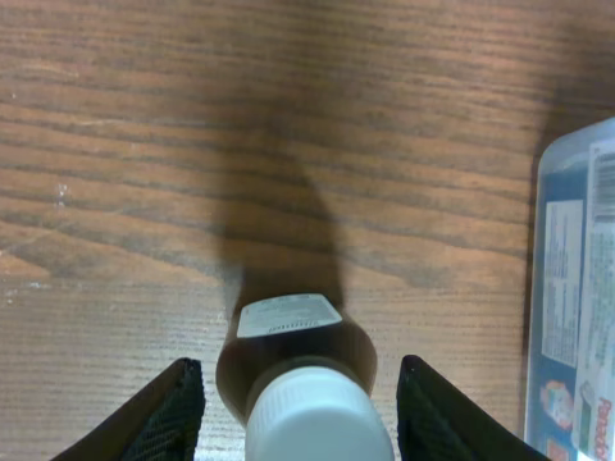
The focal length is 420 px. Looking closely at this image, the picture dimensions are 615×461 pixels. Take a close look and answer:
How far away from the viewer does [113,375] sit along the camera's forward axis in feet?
0.61

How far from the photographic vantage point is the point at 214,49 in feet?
0.62

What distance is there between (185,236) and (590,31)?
0.718ft

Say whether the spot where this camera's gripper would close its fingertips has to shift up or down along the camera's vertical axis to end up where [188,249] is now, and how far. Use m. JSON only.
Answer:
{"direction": "up", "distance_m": 0.025}

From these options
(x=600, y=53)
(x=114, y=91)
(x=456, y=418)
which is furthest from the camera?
(x=600, y=53)

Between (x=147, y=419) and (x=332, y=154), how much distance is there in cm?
15.1

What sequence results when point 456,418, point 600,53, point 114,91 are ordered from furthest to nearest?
point 600,53 → point 114,91 → point 456,418

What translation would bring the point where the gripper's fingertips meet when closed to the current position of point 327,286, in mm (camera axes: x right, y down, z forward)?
(14, -8, 100)

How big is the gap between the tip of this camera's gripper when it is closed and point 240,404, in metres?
0.03

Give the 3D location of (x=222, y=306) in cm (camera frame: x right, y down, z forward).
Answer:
(-4.0, 3.5, 19.0)

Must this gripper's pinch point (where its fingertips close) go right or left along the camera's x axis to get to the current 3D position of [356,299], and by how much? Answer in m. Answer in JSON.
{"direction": "right", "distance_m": 0.028}

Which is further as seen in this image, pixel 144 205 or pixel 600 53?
pixel 600 53

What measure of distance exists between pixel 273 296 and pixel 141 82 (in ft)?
0.38

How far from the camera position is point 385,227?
19.7cm

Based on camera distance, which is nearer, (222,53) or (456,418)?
(456,418)

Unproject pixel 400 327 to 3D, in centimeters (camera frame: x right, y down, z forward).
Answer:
(4.4, 4.6, 19.8)

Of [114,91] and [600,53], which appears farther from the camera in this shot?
[600,53]

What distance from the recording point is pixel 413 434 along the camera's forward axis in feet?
0.28

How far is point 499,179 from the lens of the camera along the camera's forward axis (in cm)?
20.3

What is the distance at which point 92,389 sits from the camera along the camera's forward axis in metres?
0.18

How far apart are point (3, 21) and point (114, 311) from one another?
0.464 ft

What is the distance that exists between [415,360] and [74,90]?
18.4 cm

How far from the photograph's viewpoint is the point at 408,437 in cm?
8.5

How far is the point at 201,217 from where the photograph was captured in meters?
0.19

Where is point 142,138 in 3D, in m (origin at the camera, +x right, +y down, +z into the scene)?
(-0.076, -0.042, 0.187)

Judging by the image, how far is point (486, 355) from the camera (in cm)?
20.2
